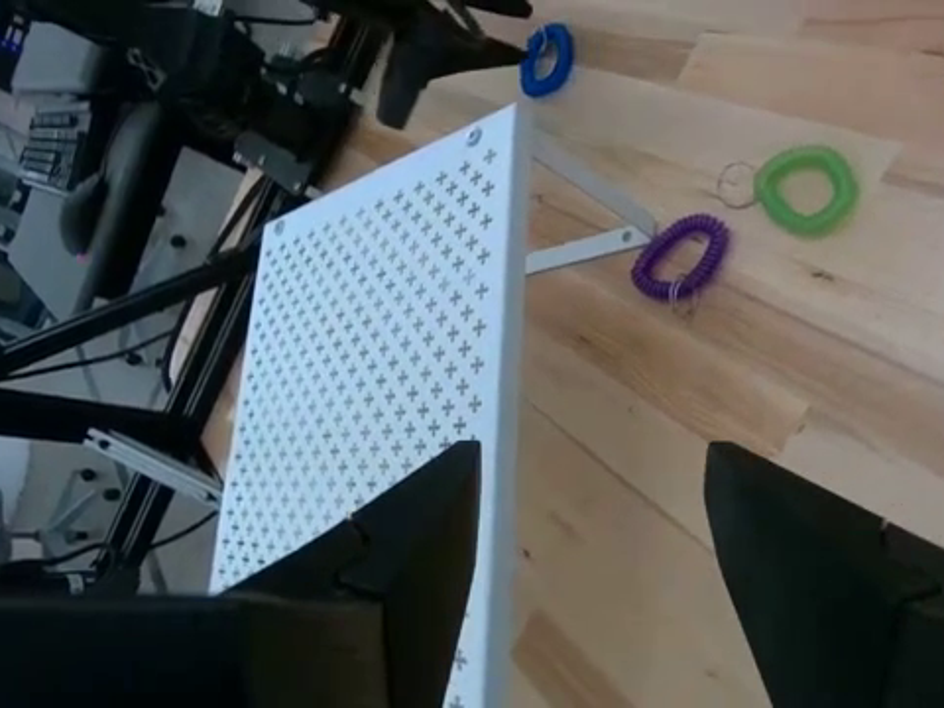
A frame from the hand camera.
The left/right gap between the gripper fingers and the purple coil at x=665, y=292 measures 0.07 metres right.
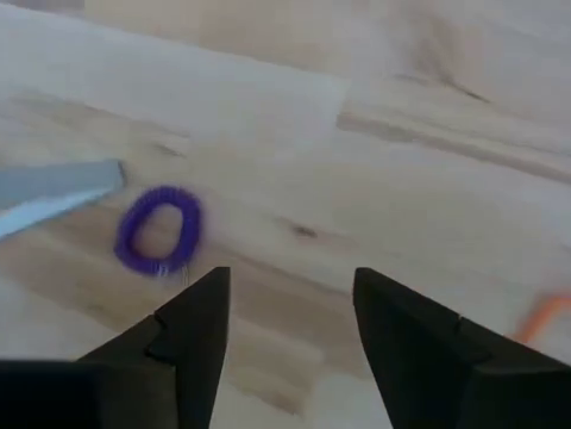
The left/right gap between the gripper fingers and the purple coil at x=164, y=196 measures 0.06 metres left.
